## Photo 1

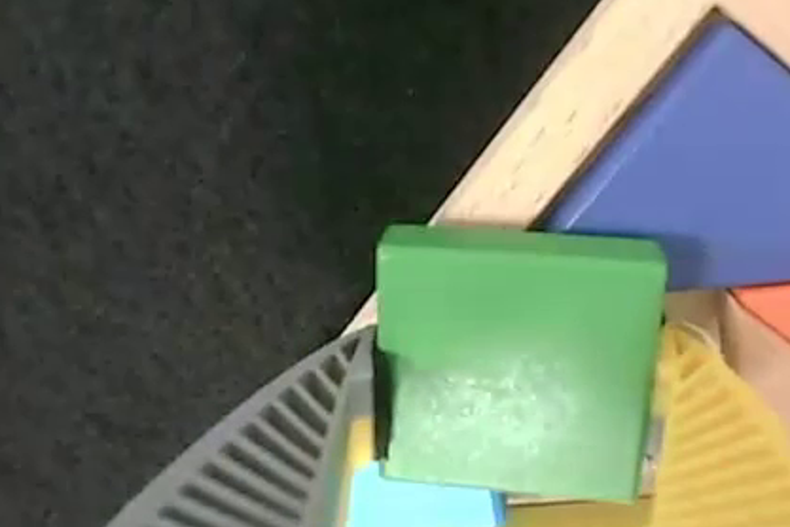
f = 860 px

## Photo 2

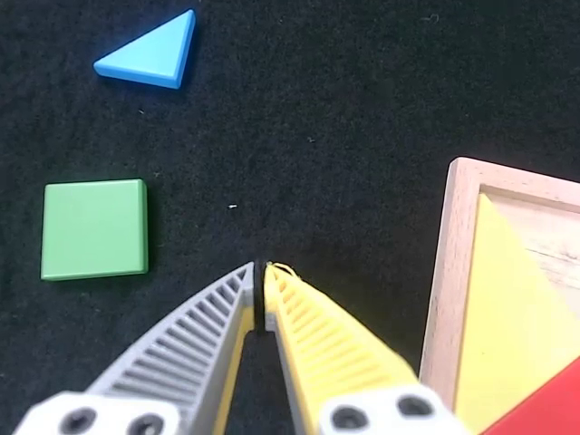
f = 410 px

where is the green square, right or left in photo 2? Left.
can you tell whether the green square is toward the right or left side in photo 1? Right.
